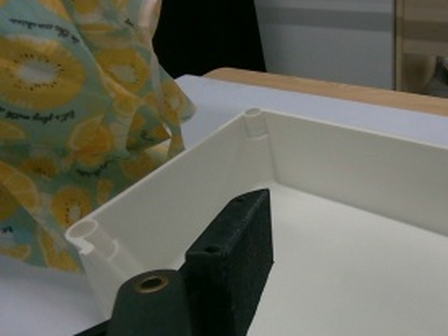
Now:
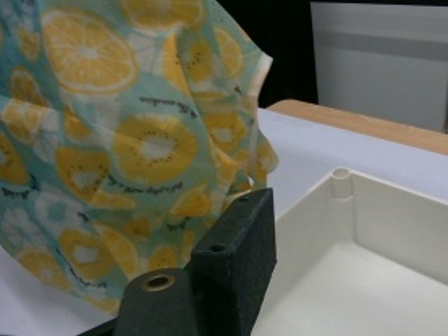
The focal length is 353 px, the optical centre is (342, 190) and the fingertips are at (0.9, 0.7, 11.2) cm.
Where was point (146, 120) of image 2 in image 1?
[20, 41]
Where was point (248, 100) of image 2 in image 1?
[141, 33]
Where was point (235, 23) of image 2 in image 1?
out of view
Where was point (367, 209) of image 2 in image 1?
[286, 146]
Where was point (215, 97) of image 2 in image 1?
[106, 30]
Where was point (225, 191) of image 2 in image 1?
[127, 124]
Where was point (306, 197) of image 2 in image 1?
[215, 135]
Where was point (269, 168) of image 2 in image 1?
[182, 112]
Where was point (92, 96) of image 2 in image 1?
out of view
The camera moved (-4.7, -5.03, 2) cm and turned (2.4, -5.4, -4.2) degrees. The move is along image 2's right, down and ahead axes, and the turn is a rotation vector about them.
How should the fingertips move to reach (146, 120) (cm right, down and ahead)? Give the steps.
In image 1: (20, 41)
Lens distortion: small
With the camera's turn undone = (20, 41) rotated by (-2.4, 5.4, 4.2) degrees = (91, 48)
Shift in y = 48 − 120 = -72 px
Pixels from centre = 48 − 190 = -142 px
Depth = (focal length × move down − pixels from centre × move ahead) / shift = (353 × (-5.03) − (-142) × 2) / (-72) = (-1775.59 − (-284)) / (-72) = -1491.59 / (-72) = 20.7 cm
Right of the camera = (x − centre x) × depth / focal length = (146 − 342) × 20.7 / 353 = -11.5 cm
Down from the camera = (y − centre y) × depth / focal length = (120 − 190) × 20.7 / 353 = -4.1 cm
Offset = (right, down, depth) − fingertips = (-11.5, -4.1, 20.7) − (0.9, 0.7, 11.2) = (-12.4, -4.8, 9.5) cm
Between the fingers? no
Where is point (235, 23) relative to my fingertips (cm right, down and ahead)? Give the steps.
In image 1: out of view, so can't triangulate
Estimated depth ≈ 24.1 cm
Right of the camera = (x − centre x) × depth / focal length = (235 − 342) × 24.1 / 353 = -7.3 cm
Down from the camera = (y − centre y) × depth / focal length = (23 − 190) × 24.1 / 353 = -11.4 cm
Offset = (right, down, depth) − fingertips = (-7.3, -11.4, 24.1) − (0.9, 0.7, 11.2) = (-8.2, -12.1, 12.9) cm
Between the fingers? no
